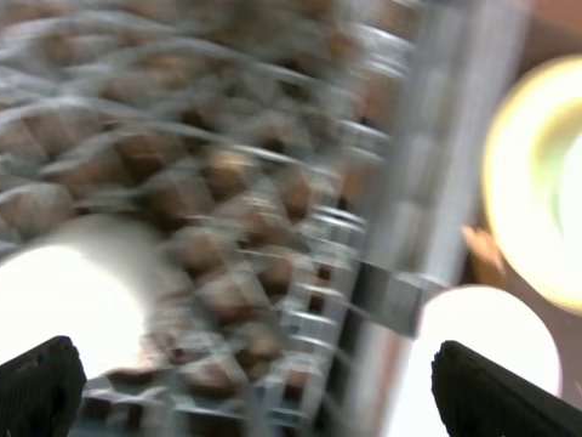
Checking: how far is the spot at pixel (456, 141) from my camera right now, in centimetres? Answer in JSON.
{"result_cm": 20.2}
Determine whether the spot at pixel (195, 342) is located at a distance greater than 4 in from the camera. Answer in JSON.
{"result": true}
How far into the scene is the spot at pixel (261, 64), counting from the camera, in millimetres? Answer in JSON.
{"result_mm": 264}
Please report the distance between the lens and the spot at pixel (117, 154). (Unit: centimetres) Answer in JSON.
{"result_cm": 24.6}
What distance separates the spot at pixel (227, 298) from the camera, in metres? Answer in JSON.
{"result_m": 0.268}
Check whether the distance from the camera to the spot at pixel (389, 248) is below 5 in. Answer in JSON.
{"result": false}
